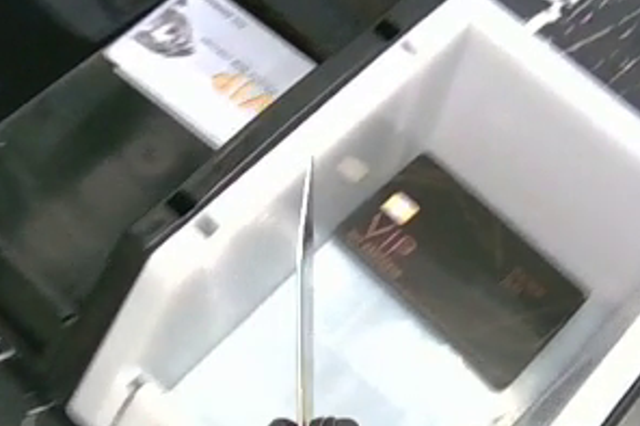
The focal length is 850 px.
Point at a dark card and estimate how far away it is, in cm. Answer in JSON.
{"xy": [459, 264], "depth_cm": 32.1}
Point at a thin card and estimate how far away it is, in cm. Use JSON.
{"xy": [200, 57], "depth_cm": 33.6}
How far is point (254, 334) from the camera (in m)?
0.304
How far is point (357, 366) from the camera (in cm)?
30.6
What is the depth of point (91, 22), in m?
0.320
